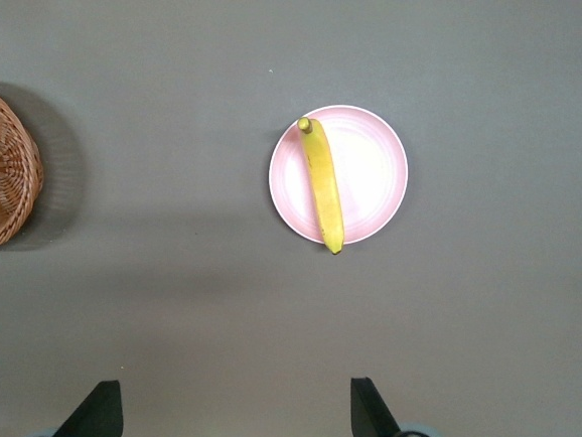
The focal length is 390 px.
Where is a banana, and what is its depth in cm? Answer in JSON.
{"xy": [312, 133], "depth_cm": 49.2}
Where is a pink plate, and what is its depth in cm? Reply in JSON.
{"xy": [368, 153], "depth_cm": 56.1}
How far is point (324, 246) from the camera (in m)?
0.599
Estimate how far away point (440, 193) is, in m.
0.576
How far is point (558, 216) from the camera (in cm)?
57.8
